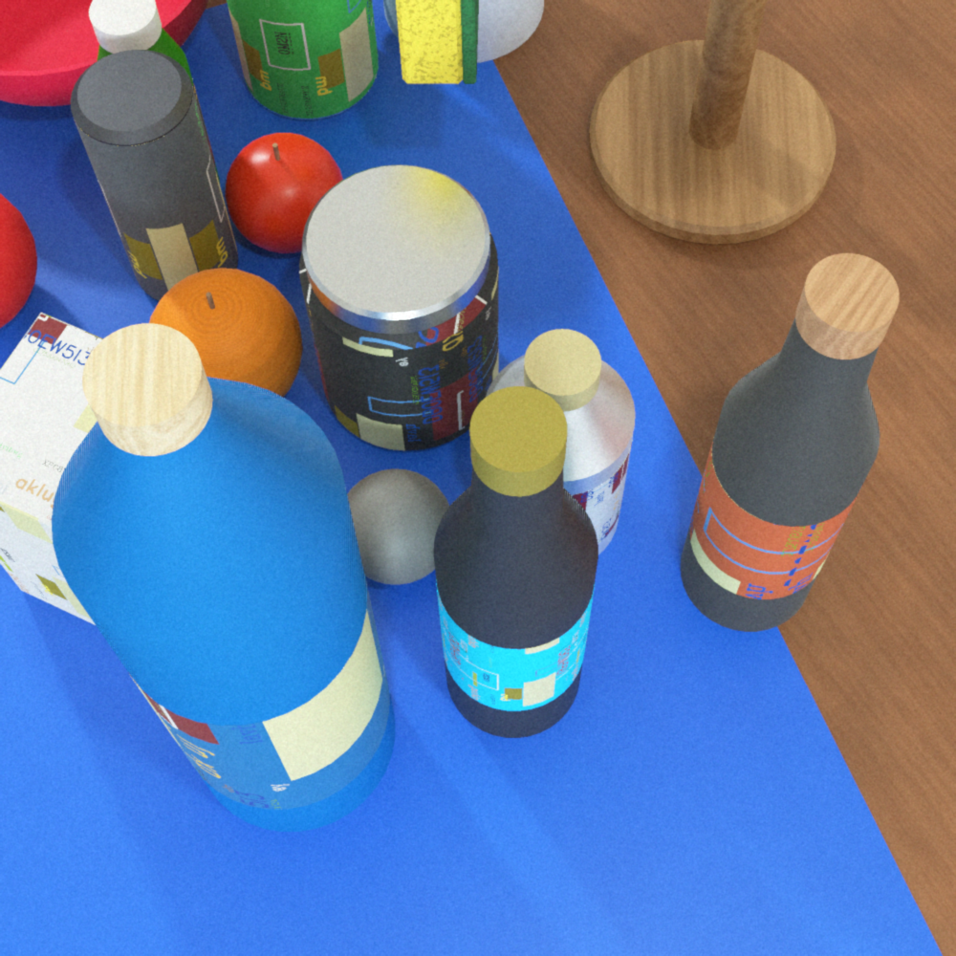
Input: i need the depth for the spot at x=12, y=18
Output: 32.7 in
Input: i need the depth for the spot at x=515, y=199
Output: 30.6 in
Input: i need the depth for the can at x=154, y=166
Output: 25.5 in
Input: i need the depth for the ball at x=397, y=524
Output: 25.2 in
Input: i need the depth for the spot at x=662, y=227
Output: 29.8 in
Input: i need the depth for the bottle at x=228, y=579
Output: 16.2 in
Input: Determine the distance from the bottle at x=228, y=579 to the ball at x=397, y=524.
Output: 9.1 in
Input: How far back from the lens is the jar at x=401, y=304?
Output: 24.0 in
